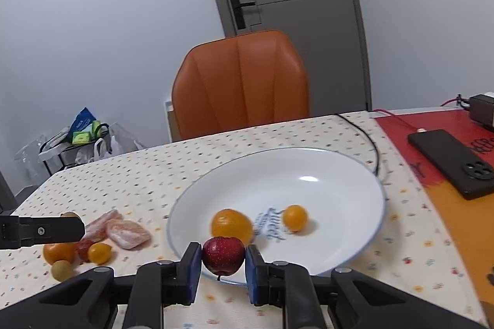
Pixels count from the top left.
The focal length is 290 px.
Input: If the smaller orange fruit seen at x=295, y=218 were shoved straight toward the phone, which way would it slide in the camera's view, left or right?
Output: right
Input: If the camera's far clipping plane were pulled steadily inward, which of the phone or the small red fruit seen at x=223, y=254 would get clipped first?
Output: the phone
Input: If this photo were rotated 180 degrees, which side of the phone would the small red fruit seen at x=223, y=254 be on: left or right?
Output: right
Input: Would the small red fruit seen at x=223, y=254 need a longer hook than the phone to pull it in to the camera?
Output: no
